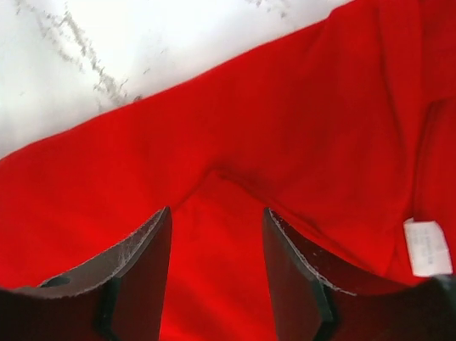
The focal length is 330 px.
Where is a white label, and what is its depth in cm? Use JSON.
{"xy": [426, 243], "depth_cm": 15.8}
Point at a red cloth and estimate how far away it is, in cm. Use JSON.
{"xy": [351, 125], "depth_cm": 15.9}
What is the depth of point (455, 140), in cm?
15.2
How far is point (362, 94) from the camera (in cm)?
15.5
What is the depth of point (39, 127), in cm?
21.8
